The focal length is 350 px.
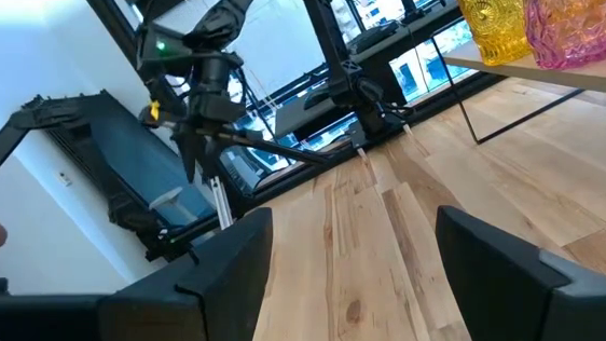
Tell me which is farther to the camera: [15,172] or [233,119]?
[15,172]

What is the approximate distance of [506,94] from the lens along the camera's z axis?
0.622m

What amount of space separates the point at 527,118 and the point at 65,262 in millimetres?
3278

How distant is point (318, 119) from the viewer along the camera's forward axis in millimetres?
1129

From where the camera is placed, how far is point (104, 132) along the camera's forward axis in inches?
124.81

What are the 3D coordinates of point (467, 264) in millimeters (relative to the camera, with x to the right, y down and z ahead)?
(41, 23, 84)

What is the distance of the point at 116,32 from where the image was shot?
70.4 cm

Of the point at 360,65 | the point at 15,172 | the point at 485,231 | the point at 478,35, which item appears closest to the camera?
the point at 485,231

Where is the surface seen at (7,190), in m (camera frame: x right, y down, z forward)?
(-2.142, 0.143, 2.648)

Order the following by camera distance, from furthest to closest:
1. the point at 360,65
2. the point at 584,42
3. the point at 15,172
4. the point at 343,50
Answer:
the point at 15,172 → the point at 360,65 → the point at 343,50 → the point at 584,42

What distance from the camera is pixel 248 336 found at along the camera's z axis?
84mm

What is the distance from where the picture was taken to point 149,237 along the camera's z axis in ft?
2.910

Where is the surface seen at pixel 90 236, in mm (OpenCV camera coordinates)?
(-1676, 522, 2858)

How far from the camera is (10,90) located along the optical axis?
9.309 ft

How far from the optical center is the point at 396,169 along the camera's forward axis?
596 mm

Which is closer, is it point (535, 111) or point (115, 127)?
point (535, 111)

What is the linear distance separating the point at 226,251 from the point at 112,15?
2.567ft

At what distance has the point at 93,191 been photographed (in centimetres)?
307.2

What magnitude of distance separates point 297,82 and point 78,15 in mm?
2150

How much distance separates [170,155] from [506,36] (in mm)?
3703

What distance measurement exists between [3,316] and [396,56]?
1.167 m

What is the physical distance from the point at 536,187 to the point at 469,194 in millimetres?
75

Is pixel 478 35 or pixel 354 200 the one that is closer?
pixel 478 35
